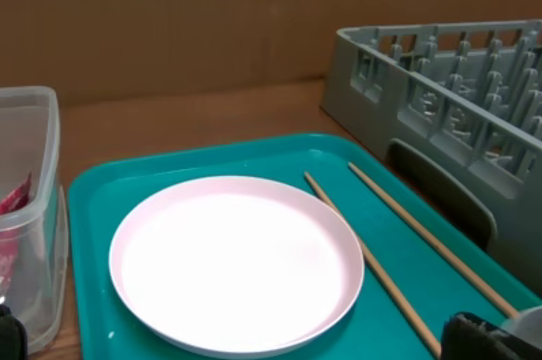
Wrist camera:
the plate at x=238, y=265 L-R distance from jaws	right: 0.5cm
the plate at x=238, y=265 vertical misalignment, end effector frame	down: 14.0cm
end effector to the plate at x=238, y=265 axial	20.3cm
